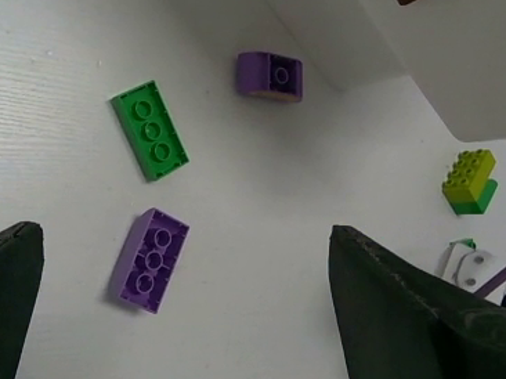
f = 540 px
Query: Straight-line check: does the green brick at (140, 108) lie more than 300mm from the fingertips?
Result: no
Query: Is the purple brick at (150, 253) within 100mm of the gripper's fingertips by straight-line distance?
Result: no
